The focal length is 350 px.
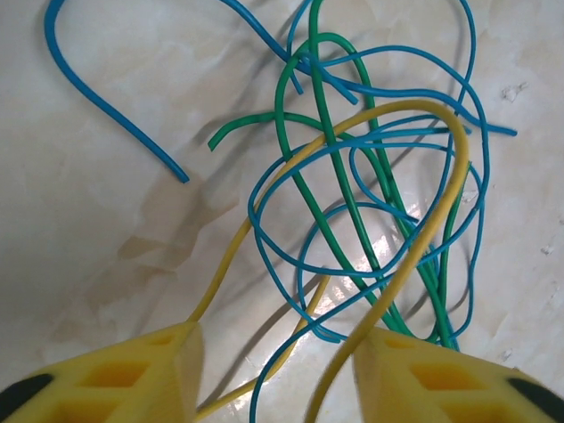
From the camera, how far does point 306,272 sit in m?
0.140

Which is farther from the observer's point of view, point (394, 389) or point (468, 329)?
point (468, 329)

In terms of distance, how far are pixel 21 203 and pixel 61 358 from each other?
0.179ft

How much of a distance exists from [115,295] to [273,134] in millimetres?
82

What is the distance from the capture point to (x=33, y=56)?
0.112 meters

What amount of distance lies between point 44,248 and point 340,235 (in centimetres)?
10.7

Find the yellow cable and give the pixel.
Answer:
(415, 104)

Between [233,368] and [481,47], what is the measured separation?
172mm

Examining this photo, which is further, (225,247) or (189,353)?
(225,247)

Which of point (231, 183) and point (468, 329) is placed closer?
point (231, 183)

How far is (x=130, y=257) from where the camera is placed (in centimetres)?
12.3

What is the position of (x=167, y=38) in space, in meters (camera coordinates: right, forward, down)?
(-0.040, 0.122, -0.061)

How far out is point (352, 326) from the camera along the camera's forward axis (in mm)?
146

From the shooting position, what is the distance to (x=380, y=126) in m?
0.144

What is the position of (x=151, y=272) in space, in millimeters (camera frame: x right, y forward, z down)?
(-47, 125, 22)

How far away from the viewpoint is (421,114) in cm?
14.8

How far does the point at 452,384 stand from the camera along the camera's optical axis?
72mm

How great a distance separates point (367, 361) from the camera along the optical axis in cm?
8.3
